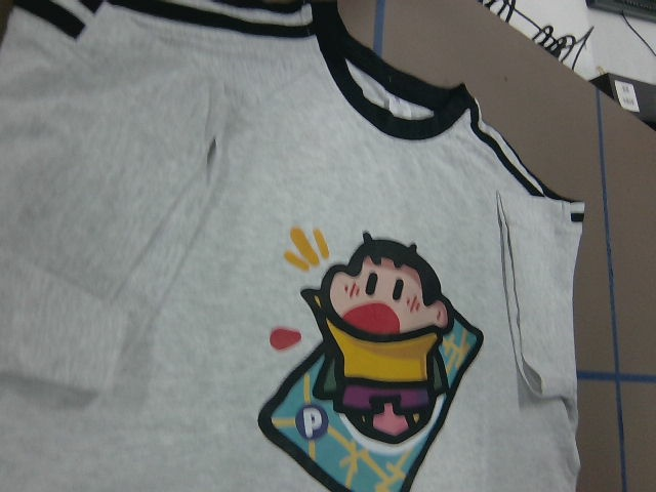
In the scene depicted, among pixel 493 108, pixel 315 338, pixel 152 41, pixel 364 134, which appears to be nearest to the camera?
pixel 152 41

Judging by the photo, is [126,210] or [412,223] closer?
[126,210]

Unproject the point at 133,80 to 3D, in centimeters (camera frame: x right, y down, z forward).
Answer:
(-11.4, -9.9, 27.9)

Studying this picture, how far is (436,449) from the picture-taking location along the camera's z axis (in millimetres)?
390

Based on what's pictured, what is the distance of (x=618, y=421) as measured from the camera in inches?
21.97

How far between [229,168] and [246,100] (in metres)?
0.052

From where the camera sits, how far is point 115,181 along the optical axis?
26.4 cm

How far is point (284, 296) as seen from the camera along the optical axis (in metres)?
0.325

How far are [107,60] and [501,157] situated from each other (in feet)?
1.242

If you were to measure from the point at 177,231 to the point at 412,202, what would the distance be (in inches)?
7.91

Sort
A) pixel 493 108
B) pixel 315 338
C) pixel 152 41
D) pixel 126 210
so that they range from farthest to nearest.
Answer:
pixel 493 108 → pixel 315 338 → pixel 152 41 → pixel 126 210

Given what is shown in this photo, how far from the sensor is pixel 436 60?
45.7 cm

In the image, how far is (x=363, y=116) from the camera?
0.383m

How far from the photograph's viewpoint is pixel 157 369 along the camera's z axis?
0.881 feet

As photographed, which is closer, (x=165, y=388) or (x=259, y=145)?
(x=165, y=388)

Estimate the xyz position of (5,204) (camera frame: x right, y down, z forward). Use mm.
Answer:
(-158, -22, 232)

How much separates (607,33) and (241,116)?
92.4cm

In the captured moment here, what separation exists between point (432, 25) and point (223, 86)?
25.1 cm

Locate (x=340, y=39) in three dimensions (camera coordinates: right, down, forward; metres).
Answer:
(0.010, -0.168, 0.382)

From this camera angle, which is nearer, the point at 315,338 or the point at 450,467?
the point at 315,338

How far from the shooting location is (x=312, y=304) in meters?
0.341

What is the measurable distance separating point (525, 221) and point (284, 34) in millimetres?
305

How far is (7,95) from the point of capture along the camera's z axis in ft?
0.788
